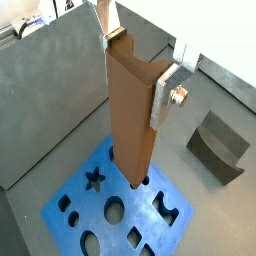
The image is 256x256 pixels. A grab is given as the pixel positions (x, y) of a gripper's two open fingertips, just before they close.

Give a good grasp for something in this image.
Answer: [[186, 141], [213, 147]]

